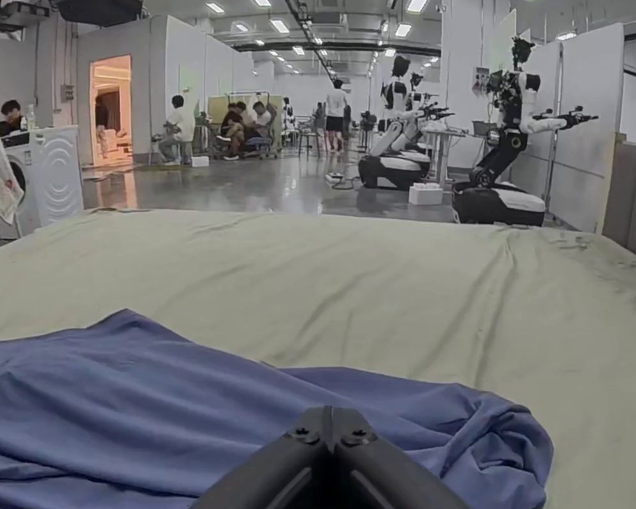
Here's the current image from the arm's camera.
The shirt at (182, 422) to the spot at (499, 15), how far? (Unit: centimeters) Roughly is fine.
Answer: Around 701 centimeters
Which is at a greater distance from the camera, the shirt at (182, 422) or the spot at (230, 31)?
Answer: The spot at (230, 31)
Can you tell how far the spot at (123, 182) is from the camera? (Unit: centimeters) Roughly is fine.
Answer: Around 486 centimeters
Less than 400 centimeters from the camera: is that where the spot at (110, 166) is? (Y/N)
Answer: N
